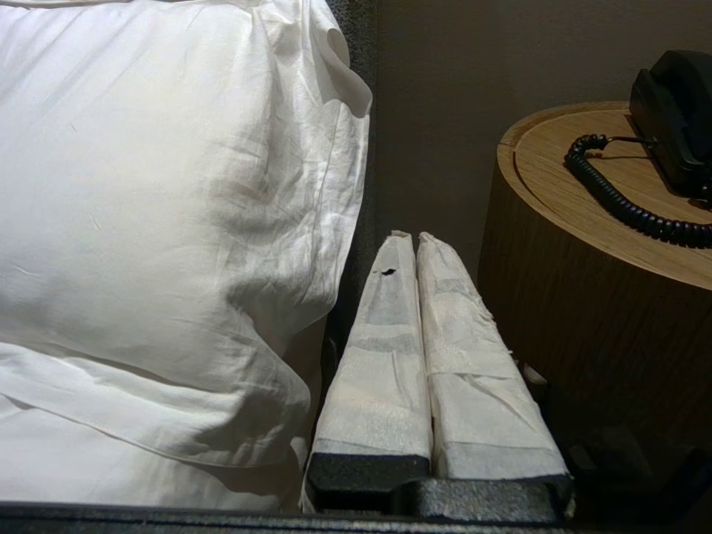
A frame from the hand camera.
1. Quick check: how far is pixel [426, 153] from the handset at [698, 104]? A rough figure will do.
0.42 m
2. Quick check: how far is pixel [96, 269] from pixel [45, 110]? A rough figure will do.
0.14 m
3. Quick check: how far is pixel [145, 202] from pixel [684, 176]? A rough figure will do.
0.43 m
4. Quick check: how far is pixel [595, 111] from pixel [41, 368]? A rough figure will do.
0.61 m
